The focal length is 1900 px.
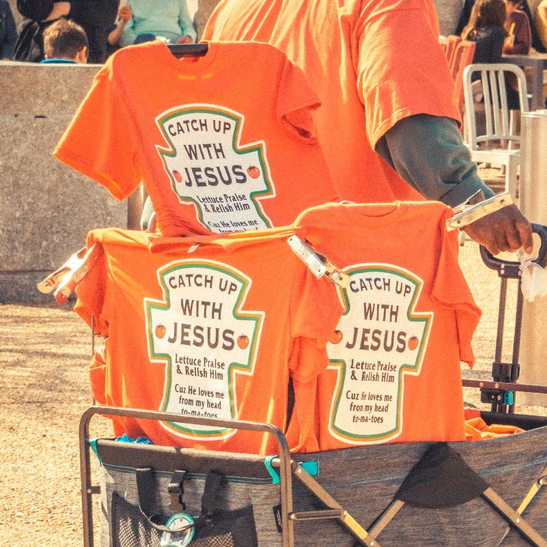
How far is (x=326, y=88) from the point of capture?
14.5 ft

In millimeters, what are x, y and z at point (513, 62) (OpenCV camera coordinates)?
(2173, -1911, 17134)

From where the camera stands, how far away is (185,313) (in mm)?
4163

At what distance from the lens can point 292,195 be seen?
427cm

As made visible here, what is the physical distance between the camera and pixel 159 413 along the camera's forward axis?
4113mm

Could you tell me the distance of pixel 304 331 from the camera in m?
3.94

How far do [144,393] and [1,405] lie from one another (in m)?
3.86

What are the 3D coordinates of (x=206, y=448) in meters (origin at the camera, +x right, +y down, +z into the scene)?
(-0.15, 0.38, 4.15)

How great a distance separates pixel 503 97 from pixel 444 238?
1045 centimetres

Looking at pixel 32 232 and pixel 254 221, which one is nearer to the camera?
pixel 254 221

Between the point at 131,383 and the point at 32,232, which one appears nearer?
the point at 131,383

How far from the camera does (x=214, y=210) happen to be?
4221 millimetres

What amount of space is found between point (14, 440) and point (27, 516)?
1.14 m

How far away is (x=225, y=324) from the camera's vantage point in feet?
13.4

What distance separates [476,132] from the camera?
15654mm

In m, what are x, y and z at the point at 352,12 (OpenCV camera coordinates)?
(0.18, -0.60, 4.38)

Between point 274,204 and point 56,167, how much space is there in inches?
254

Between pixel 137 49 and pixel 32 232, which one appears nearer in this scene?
pixel 137 49

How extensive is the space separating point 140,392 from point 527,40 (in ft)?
44.8

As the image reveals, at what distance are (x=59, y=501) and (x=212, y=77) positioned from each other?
265 centimetres

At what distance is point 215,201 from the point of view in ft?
13.8
